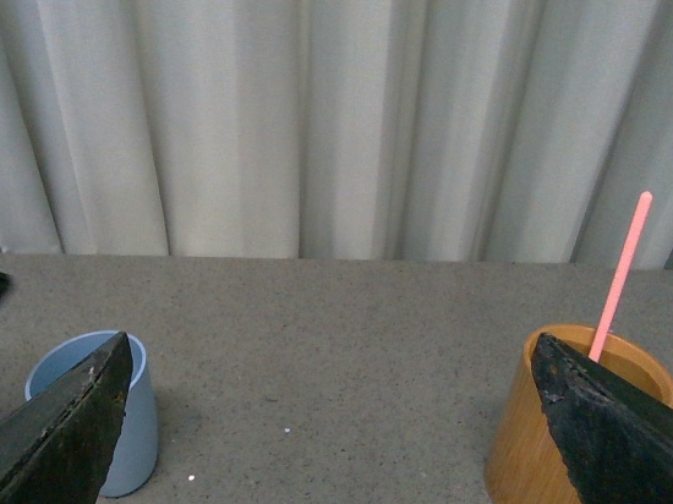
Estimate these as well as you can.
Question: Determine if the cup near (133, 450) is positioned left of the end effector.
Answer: Yes

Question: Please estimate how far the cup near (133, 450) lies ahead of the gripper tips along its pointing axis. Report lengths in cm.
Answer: Around 14.2cm

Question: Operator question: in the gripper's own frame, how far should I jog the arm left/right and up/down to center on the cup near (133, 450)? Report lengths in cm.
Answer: Left 11.3cm; down 23.0cm

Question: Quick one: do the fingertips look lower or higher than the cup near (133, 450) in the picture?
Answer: Higher

